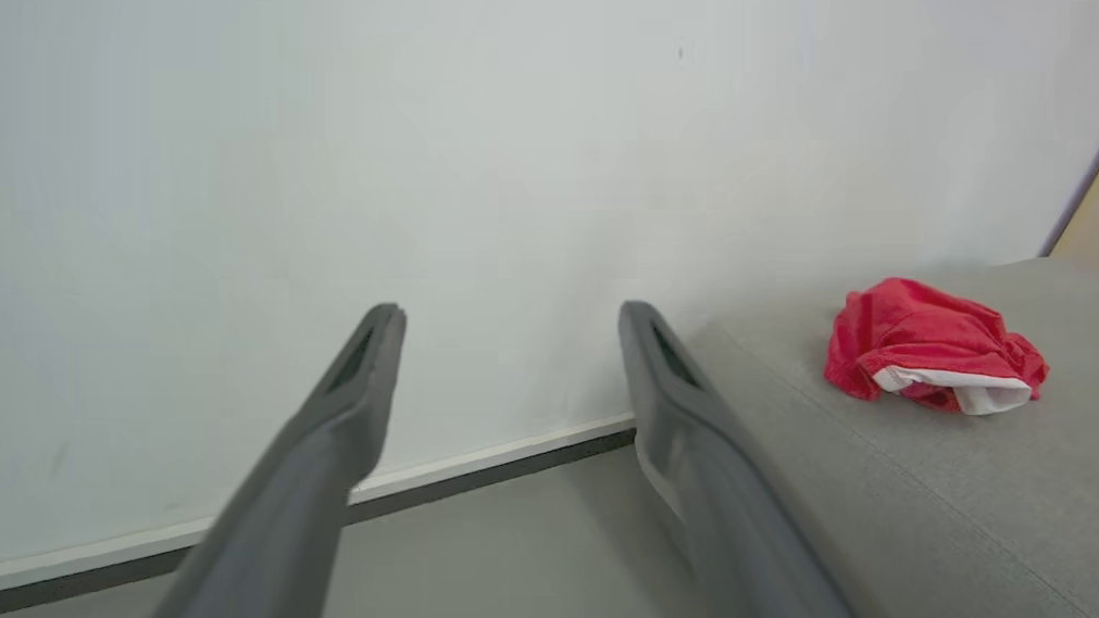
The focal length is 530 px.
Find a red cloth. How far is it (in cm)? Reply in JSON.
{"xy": [920, 341], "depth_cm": 44.5}
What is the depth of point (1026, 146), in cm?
98.6
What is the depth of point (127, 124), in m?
0.384
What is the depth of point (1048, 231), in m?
1.266
